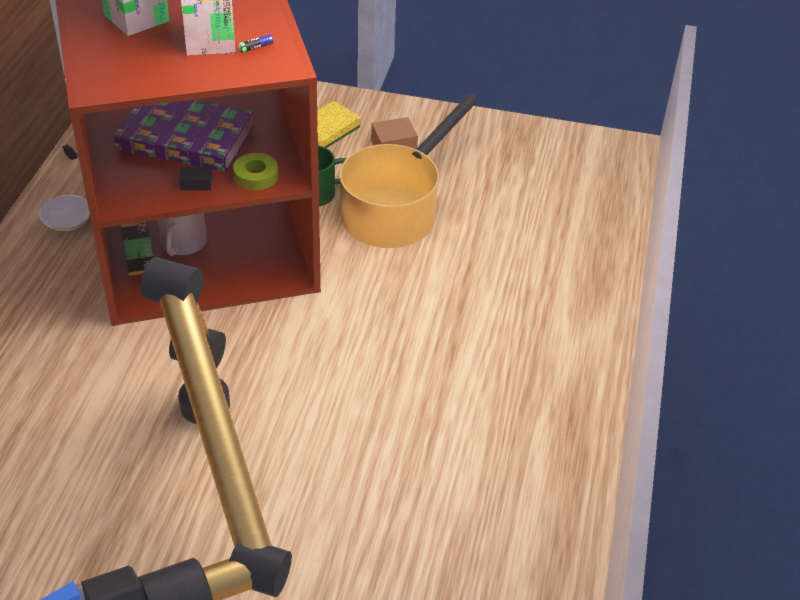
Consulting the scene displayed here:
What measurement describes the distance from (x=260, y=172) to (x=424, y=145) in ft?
1.280

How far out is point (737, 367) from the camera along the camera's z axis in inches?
115.95

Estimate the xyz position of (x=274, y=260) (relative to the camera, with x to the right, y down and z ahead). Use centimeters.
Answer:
(-21.0, -6.6, 202.3)

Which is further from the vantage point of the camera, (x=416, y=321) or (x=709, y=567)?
(x=709, y=567)

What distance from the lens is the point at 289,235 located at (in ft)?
6.786

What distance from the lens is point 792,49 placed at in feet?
13.020

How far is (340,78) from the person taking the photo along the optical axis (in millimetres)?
3766

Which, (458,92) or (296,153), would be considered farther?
(458,92)

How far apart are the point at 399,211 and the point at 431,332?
221 millimetres

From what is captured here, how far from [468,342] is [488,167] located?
17.75 inches

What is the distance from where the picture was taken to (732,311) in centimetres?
308.4

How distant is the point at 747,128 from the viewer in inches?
143.62

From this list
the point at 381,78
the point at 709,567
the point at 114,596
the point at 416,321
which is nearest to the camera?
the point at 114,596

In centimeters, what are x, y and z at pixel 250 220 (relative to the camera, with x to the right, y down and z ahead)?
(-25.9, -13.8, 209.3)

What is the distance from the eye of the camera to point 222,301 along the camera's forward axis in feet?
6.396

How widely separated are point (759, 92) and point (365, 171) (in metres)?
2.070

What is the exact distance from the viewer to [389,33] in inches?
145.97

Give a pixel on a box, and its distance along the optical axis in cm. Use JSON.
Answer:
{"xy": [394, 133], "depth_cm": 223.0}
